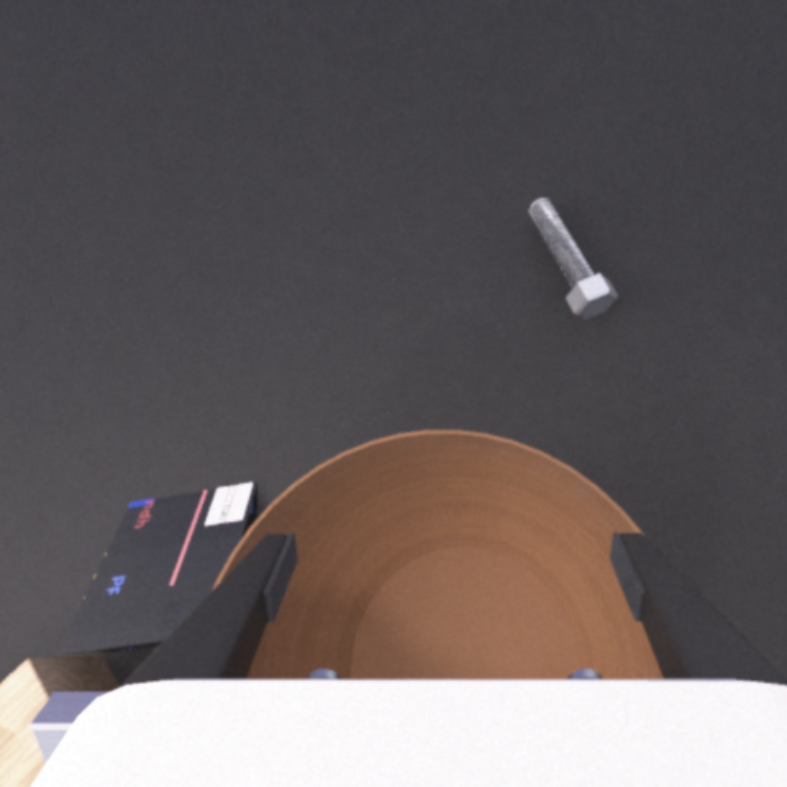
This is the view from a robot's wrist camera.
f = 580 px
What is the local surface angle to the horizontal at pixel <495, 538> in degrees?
49 degrees.
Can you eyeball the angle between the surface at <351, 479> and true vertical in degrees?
7 degrees.
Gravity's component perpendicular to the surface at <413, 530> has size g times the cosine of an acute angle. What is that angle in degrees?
53 degrees.
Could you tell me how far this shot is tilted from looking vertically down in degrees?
27 degrees.
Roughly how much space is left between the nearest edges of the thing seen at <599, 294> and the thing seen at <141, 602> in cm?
16.6 cm.
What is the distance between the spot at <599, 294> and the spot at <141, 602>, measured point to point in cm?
22.9 cm.
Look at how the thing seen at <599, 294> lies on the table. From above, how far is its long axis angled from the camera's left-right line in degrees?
71 degrees.
